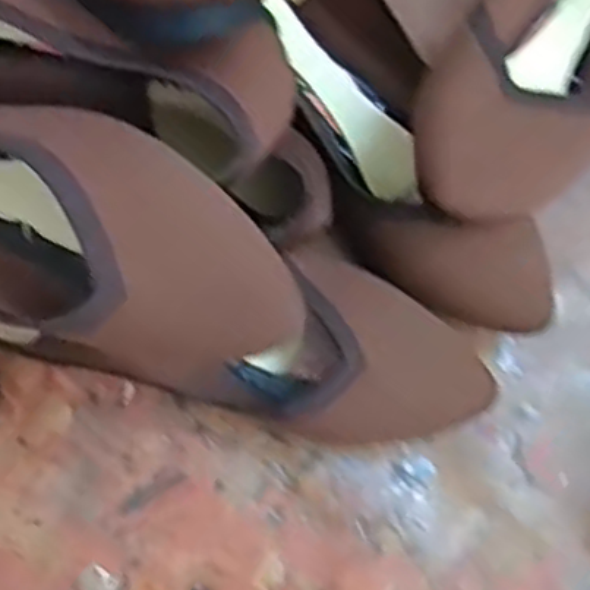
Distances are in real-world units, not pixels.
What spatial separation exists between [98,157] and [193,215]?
1.52 inches

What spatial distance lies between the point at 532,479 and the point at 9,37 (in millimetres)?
302

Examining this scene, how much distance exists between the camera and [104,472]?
0.40 meters

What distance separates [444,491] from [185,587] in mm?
127

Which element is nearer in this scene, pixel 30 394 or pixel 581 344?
pixel 30 394

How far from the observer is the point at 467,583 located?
40.9cm

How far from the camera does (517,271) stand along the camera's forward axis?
0.40 meters

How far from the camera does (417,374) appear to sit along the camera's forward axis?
40.9cm

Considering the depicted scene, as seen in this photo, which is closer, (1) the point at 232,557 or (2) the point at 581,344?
(1) the point at 232,557

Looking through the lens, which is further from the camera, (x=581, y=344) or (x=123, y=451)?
(x=581, y=344)

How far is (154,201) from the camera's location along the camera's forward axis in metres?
0.29

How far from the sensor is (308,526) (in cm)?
40.2

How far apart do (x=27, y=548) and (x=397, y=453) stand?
0.18 metres

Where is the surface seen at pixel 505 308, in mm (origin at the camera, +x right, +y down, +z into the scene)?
(92, 6, 405)

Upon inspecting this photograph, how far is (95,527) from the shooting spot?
0.39 metres

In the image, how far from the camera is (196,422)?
0.41m

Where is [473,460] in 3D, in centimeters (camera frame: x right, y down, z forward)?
(8.1, 7.7, 42.0)

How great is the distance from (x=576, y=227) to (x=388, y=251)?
4.61 inches

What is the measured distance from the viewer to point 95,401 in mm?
403

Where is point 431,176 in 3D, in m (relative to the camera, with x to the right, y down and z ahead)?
(0.058, -0.051, 0.392)

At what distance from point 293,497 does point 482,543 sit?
8.8 centimetres
